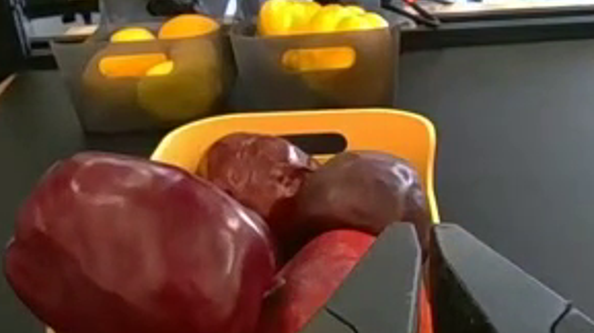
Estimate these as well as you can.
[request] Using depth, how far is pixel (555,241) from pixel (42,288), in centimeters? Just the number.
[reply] 28.1
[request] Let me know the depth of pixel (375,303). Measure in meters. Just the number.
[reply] 0.075
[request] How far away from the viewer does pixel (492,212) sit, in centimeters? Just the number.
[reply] 41.3
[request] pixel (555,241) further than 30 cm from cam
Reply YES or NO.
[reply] YES
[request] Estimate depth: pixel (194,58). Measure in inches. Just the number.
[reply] 23.2
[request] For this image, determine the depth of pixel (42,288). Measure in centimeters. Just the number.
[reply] 22.3
